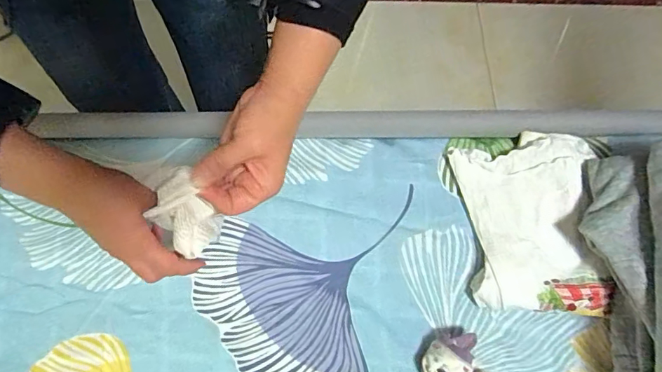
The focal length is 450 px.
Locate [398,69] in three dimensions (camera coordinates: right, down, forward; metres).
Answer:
(0.194, -0.348, 1.420)

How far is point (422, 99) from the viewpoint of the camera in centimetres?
138.5

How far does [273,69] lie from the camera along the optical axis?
0.358 metres

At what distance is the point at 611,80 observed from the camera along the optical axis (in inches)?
61.32

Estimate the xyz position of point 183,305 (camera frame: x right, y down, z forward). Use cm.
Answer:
(-18.5, 15.0, 53.9)

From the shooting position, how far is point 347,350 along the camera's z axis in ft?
1.800

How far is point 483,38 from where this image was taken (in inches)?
53.21

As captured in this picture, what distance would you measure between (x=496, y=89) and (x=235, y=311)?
1.024 m

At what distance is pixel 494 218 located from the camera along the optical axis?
577mm

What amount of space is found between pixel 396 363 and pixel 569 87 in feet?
4.315

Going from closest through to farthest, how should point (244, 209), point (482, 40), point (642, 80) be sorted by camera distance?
1. point (244, 209)
2. point (482, 40)
3. point (642, 80)

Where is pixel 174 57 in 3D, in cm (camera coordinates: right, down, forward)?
(-22.7, -18.6, 64.2)

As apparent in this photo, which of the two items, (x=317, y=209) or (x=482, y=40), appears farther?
(x=482, y=40)

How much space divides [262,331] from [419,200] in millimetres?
259

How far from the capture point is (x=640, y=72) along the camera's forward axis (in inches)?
61.43

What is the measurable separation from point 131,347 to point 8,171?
29.5 cm

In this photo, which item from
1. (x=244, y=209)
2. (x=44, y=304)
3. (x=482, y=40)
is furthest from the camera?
(x=482, y=40)

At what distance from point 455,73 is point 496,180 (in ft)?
2.732

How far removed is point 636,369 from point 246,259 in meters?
0.450

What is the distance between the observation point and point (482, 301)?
56.0 centimetres

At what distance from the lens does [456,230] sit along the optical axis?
1.942 feet

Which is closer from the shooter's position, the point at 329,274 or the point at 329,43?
the point at 329,43
